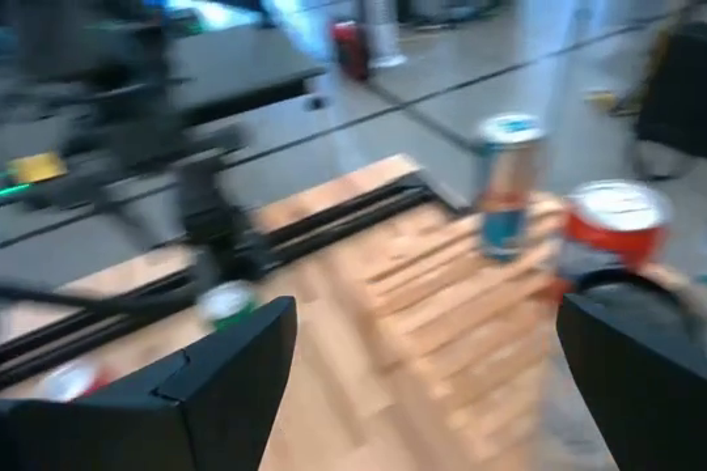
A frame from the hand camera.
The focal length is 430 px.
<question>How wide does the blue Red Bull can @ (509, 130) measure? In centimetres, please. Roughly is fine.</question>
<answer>5 centimetres</answer>
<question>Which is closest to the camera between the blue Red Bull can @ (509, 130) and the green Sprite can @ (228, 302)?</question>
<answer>the blue Red Bull can</answer>
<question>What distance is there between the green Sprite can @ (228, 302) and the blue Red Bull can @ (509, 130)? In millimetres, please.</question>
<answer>Estimated: 355 millimetres.</answer>
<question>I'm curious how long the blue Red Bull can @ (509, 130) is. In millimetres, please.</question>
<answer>140 millimetres or so.</answer>
